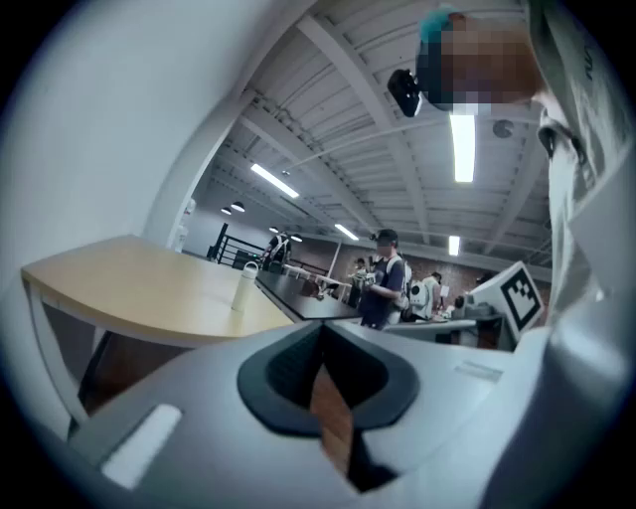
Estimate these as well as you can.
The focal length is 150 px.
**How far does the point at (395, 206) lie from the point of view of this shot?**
321.1 cm

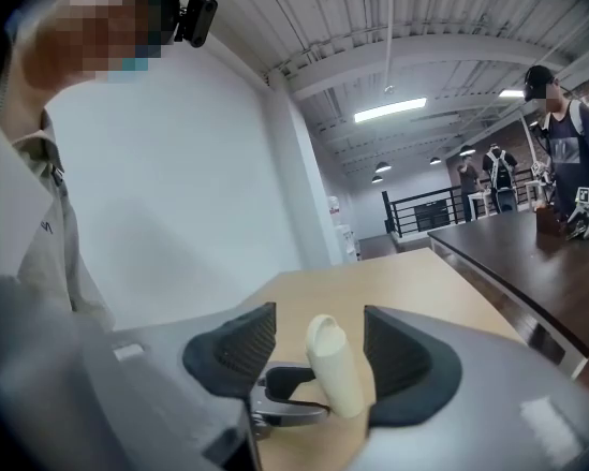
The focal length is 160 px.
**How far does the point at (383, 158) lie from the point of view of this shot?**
397.9 cm

